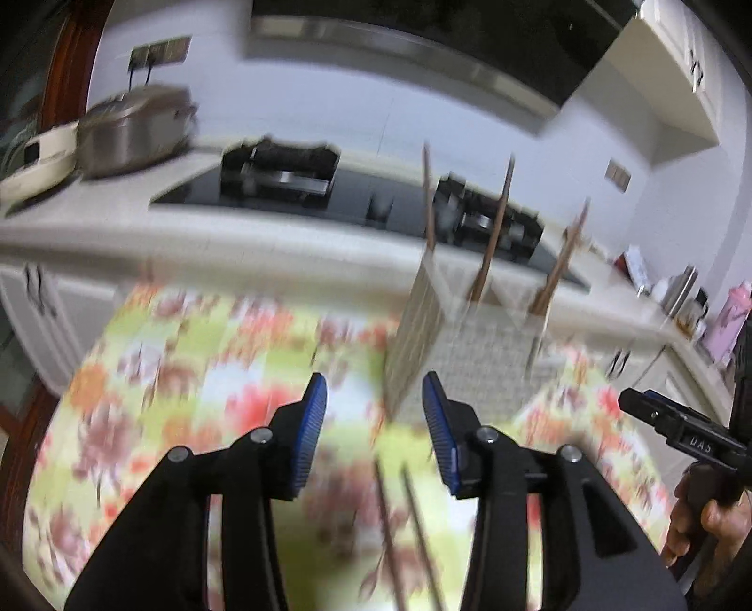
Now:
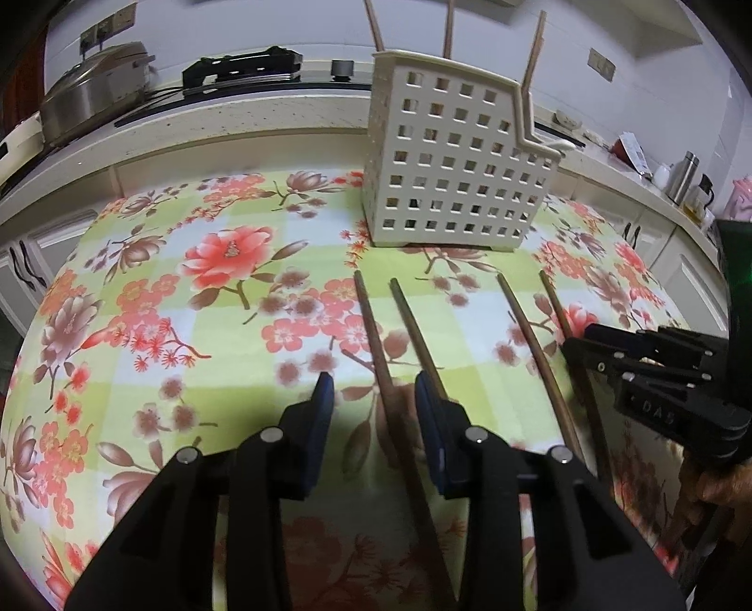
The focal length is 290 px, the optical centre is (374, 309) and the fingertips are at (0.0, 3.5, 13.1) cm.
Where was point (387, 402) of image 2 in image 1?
[391, 556]
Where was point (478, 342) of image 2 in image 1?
[457, 521]
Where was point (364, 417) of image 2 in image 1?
[373, 568]
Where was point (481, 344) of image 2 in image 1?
[459, 522]
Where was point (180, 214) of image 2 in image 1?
[215, 343]
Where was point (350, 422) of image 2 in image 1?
[364, 570]
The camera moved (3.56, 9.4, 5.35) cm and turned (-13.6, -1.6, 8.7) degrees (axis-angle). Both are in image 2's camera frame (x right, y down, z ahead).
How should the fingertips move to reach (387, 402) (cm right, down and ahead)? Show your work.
Same point in image 1: (391, 556)
Lens distortion: too large to triangulate
Depth: about 14.3 cm
Right of the camera = (x - centre x) * depth / focal length = (387 - 374) * 14.3 / 290 = 0.6 cm
Down from the camera = (y - centre y) * depth / focal length = (402 - 309) * 14.3 / 290 = 4.6 cm
Offset = (right, down, depth) - fingertips = (0.6, 4.6, 14.3) - (0.0, 3.5, 13.1) = (0.6, 1.1, 1.2) cm
Would the fingertips close on that exact spot? maybe
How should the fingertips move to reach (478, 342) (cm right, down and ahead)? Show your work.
Same point in image 1: (457, 521)
Lens distortion: too large to triangulate
Depth: about 17.6 cm
Right of the camera: about 6.6 cm
Down from the camera: about 2.1 cm
Offset = (right, down, depth) - fingertips = (6.6, 2.1, 17.6) - (0.0, 3.5, 13.1) = (6.6, -1.4, 4.5) cm
Would the fingertips close on that exact spot? no
